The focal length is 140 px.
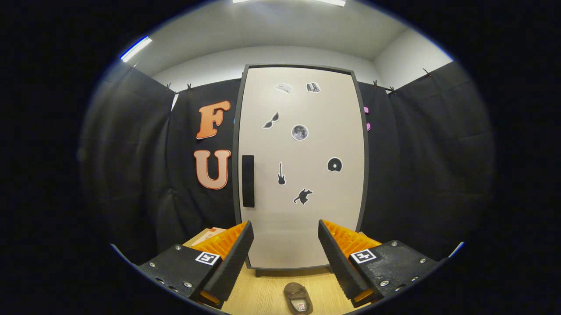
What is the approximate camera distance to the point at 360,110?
0.351 metres

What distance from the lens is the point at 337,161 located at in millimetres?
357

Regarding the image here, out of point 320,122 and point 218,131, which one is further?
point 218,131

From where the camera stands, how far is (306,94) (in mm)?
353

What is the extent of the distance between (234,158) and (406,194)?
1089mm

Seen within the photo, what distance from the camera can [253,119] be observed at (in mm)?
357

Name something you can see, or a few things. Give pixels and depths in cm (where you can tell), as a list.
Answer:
- light wooden floor (271,288)
- dark shoe (298,298)
- cardboard box (209,235)
- shoe cabinet (302,175): 36.1 cm

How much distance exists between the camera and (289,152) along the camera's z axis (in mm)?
360

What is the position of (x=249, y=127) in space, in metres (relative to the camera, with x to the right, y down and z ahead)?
(-0.092, -0.106, 0.358)

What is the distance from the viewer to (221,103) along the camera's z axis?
2.831 ft

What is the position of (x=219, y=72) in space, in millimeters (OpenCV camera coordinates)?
(-640, -1028, 1030)

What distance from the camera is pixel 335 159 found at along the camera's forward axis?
0.357 m

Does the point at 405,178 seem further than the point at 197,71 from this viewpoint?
No

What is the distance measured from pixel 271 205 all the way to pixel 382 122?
3.548 feet

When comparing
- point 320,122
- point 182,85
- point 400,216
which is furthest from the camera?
point 182,85

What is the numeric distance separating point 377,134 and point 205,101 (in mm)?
1349

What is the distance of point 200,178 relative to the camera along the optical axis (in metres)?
0.895

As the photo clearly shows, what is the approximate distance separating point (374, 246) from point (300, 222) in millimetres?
313
